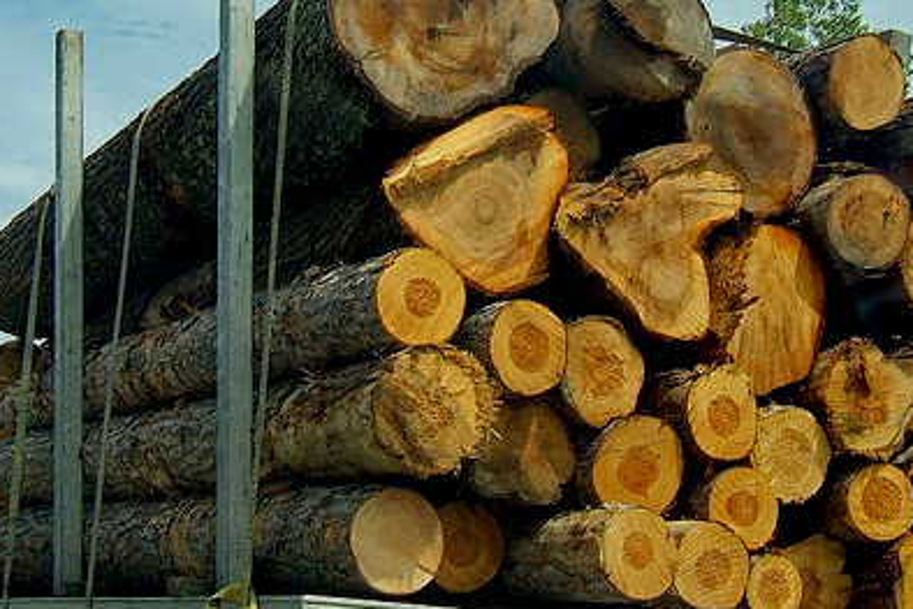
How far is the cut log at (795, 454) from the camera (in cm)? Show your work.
Edge pixels: (790, 404), (790, 505)
True size ≈ 36.8 cm
Size in the image = 505 − 404 = 101 px
Focal length ≈ 2170 px
Depth = focal length × true size / size in the image = 2170 × 36.8 / 101 = 790.7 cm
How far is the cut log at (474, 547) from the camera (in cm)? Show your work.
Edge pixels: (465, 501), (465, 595)
True size ≈ 32.6 cm
Size in the image = 595 − 501 = 94 px
Depth = focal length × true size / size in the image = 2170 × 32.6 / 94 = 752.6 cm
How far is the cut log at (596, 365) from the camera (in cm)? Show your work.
Edge pixels: (599, 316), (599, 429)
True size ≈ 39.3 cm
Size in the image = 429 − 316 = 113 px
Depth = focal length × true size / size in the image = 2170 × 39.3 / 113 = 754.7 cm
